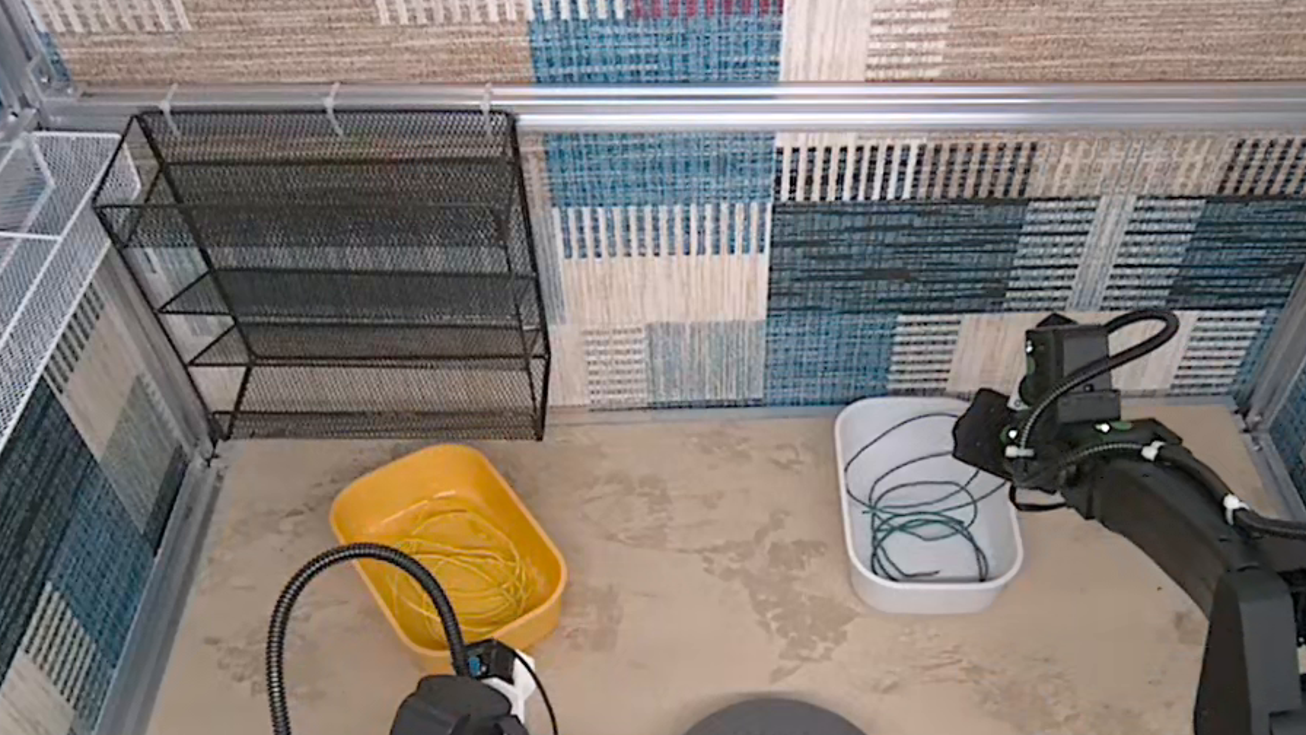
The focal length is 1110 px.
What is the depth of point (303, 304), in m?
1.143
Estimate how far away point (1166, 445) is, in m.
0.765
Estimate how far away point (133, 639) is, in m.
1.106
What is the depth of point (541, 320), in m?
1.135
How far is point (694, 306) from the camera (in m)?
1.175
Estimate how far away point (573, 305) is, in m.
1.170
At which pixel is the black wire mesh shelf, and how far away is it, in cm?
(317, 276), 112.6 cm
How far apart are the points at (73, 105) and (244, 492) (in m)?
0.405
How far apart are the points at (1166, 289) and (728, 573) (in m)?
0.564
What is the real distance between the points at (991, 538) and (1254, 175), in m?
0.430
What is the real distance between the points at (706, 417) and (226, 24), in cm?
60.7
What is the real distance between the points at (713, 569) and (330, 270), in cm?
49.2
